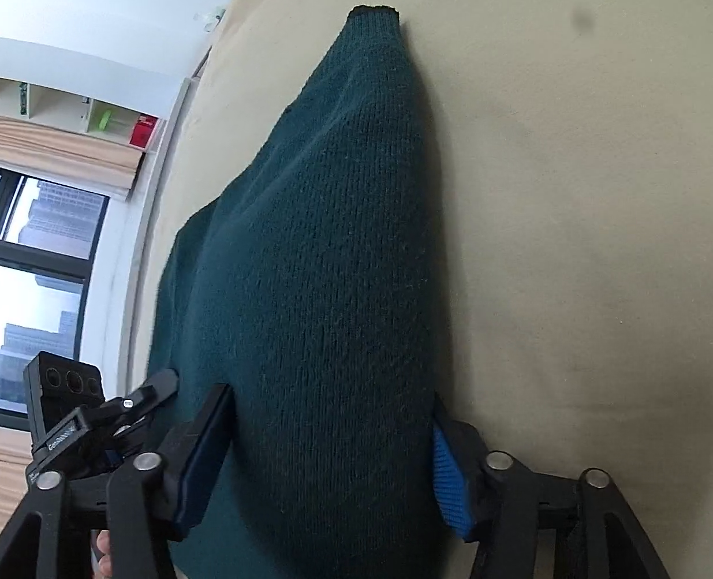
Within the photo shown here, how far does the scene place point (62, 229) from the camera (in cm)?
179.7

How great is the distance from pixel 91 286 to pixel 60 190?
2.386 ft

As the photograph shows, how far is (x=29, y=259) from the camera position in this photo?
164.3 cm

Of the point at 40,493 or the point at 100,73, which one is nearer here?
the point at 40,493

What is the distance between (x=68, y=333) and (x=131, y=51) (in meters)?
1.780

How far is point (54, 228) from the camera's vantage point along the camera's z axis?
176.3cm

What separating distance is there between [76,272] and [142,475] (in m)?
2.517

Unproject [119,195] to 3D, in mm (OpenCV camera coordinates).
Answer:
(-1486, -618, 1901)

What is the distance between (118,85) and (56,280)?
1.336 m

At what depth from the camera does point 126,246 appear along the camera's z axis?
1.857 meters

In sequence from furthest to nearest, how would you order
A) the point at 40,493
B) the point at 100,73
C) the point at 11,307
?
the point at 11,307
the point at 100,73
the point at 40,493

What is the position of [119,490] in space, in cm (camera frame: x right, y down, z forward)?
(-5.1, 4.4, 5.8)

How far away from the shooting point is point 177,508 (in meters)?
0.060

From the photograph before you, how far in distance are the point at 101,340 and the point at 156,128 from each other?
1.315m

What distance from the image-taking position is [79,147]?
1.624m

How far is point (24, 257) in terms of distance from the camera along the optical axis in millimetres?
1622

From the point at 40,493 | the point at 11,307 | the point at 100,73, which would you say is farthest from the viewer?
the point at 11,307

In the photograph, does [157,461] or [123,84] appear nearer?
[157,461]

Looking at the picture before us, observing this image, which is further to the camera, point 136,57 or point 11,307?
point 11,307

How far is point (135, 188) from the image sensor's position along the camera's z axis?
1.908 meters

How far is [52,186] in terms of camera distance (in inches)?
67.89

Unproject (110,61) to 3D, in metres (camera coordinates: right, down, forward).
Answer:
(-1.123, -1.113, 1.169)

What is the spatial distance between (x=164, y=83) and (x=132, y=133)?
1.876 feet
